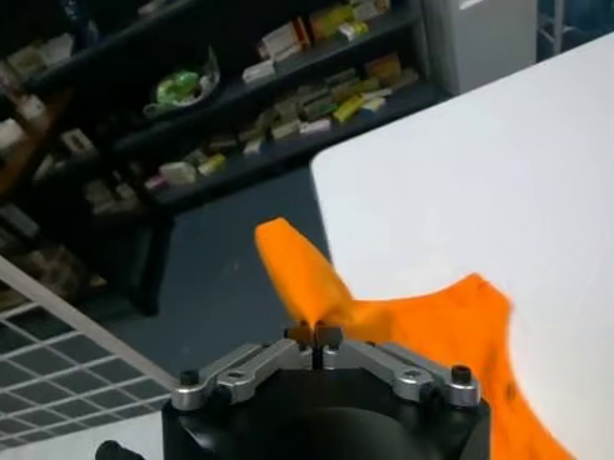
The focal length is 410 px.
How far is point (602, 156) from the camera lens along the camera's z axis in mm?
455

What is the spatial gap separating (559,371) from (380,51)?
5.757ft

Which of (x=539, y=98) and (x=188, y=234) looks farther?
(x=188, y=234)

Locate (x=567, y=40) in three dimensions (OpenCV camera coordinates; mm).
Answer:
(996, -725, 1626)

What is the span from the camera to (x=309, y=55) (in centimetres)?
163.4

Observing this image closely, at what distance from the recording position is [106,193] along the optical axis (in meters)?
2.09

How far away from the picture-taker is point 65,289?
5.937 ft

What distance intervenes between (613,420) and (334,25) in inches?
64.73

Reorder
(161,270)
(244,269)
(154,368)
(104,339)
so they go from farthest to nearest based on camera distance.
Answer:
(161,270) → (244,269) → (154,368) → (104,339)

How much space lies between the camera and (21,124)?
1.45 m

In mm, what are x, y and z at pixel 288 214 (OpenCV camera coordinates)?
(-83, -67, 1785)

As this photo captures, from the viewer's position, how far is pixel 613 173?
0.44 m

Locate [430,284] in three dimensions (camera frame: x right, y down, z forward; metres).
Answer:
(0.128, 0.057, 0.433)

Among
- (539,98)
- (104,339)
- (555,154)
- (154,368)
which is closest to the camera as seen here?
(104,339)

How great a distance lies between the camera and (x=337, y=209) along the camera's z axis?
1.816 ft

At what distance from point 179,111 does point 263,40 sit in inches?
17.54

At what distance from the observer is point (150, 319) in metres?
1.69

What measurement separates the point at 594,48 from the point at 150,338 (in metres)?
1.61

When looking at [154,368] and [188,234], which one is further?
[188,234]

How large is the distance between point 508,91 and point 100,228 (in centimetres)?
199.1

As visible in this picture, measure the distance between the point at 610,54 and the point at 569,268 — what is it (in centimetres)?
33.9

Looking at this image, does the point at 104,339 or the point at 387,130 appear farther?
the point at 387,130

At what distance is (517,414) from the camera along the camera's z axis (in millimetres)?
333
